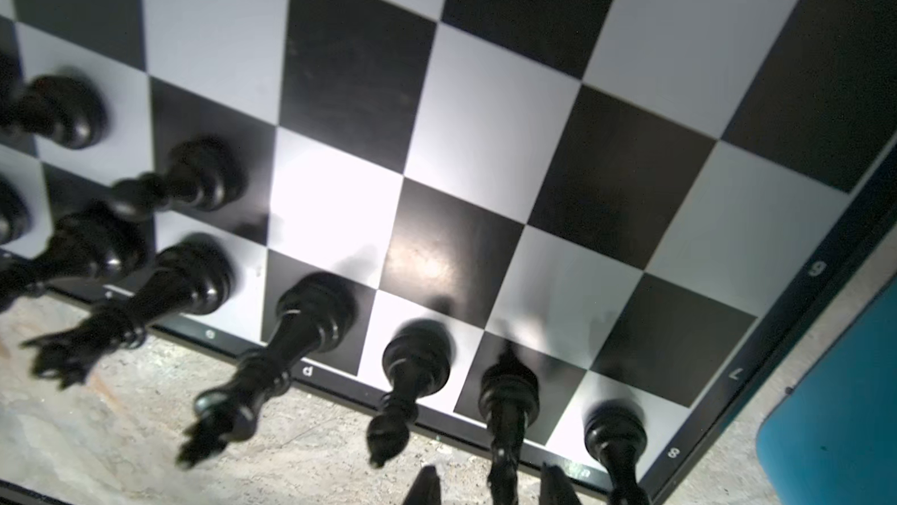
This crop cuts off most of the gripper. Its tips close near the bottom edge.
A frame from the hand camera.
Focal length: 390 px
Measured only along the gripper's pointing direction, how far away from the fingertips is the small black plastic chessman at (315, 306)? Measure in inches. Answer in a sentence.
The remaining forward travel before the fingers are even with the small black plastic chessman at (315, 306) is 1.0 inches.
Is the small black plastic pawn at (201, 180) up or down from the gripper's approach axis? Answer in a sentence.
In the gripper's own frame, the vertical direction toward the small black plastic pawn at (201, 180) is up.
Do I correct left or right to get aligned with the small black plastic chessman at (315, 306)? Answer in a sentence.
The lateral correction needed for the small black plastic chessman at (315, 306) is to the left.
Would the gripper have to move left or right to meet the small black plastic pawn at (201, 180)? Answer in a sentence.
Horizontally, the small black plastic pawn at (201, 180) is offset from the gripper to the left.
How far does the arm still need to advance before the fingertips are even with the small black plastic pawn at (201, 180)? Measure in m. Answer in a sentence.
Measured along the approach axis, the fingertips are short of the small black plastic pawn at (201, 180) by 0.029 meters.
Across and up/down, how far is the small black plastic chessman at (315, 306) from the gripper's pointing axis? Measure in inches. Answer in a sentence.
The in-plane displacement from the gripper axis to the small black plastic chessman at (315, 306) amounts to 1.7 inches left and 1.3 inches up.
